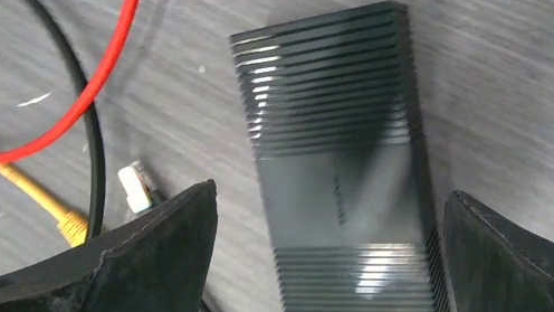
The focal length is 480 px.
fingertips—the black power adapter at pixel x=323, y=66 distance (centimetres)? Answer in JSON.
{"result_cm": 5.2}

